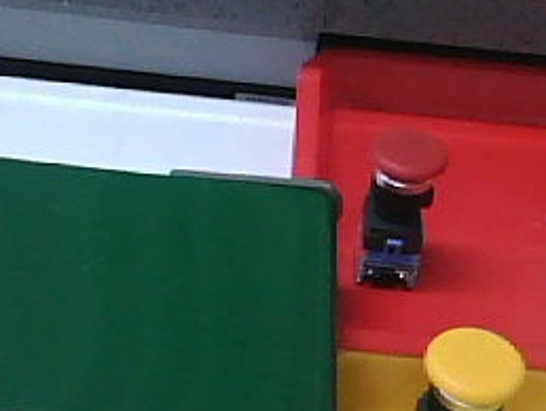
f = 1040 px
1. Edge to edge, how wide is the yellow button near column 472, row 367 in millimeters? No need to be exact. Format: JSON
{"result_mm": 36}
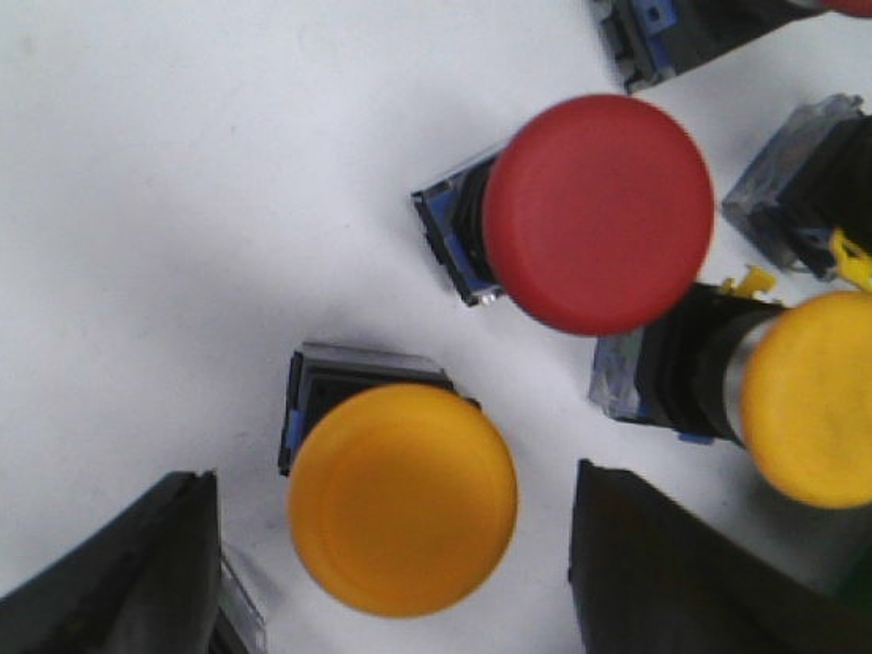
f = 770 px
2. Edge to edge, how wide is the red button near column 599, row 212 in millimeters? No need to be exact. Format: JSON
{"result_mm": 38}
